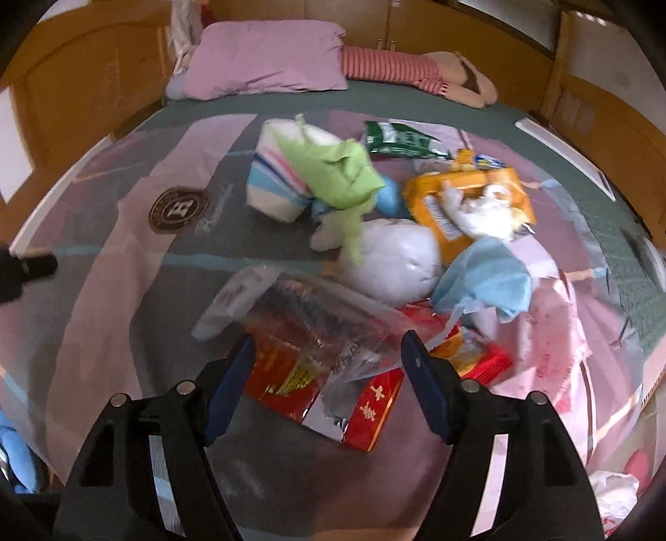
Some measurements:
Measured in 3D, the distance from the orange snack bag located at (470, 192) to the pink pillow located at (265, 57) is 72.9 centimeters.
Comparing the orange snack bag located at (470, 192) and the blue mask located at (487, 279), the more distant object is the orange snack bag.
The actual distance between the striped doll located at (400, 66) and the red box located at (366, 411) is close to 101.9 centimeters.
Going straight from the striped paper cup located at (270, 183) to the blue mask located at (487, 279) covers 18.6 centimeters.
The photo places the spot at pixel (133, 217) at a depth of 24.1 centimeters.
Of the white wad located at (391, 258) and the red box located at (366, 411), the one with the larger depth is the white wad.
